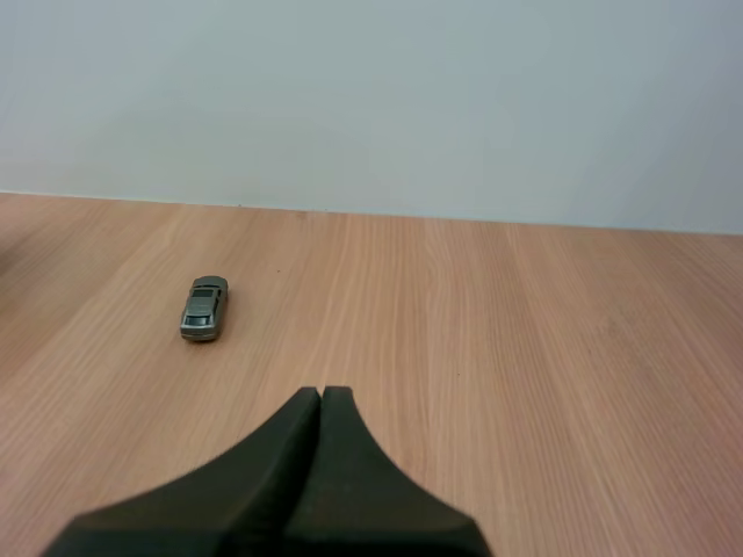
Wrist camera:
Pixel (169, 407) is 0 millimetres above the table.
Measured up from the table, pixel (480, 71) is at 150 millimetres.
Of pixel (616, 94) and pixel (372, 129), pixel (616, 94) is higher.
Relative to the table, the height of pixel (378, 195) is 22 millimetres.
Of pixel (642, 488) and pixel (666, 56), pixel (642, 488) is lower.
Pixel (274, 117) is 99 millimetres above the table.
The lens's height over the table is 221 millimetres.
